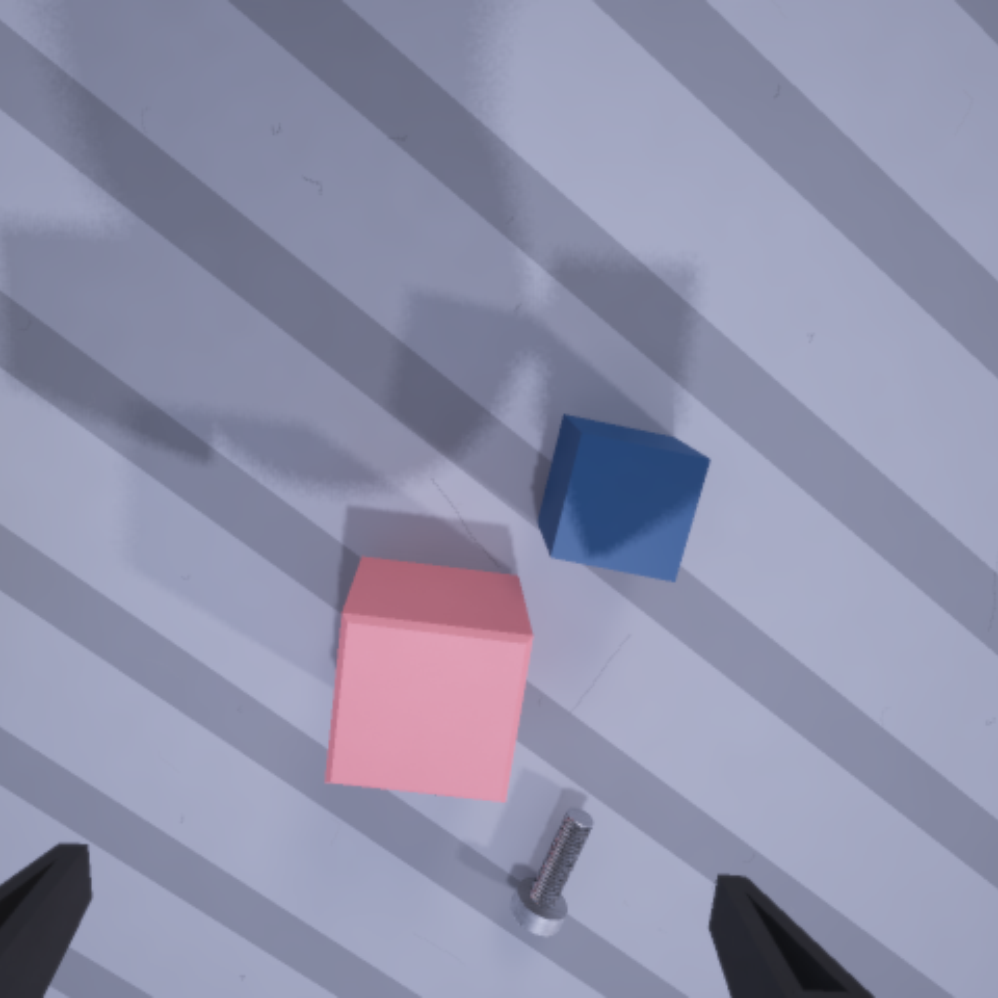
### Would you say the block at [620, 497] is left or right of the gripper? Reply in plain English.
Right.

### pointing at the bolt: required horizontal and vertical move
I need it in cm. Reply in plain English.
Approximately 3.1 centimeters to the right and 8.6 centimeters down.

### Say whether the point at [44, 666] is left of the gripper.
yes

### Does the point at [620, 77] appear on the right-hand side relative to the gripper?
yes

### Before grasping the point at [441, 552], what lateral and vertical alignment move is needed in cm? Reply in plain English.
Jog 0.3 centimeters to the right and 0.8 centimeters up.

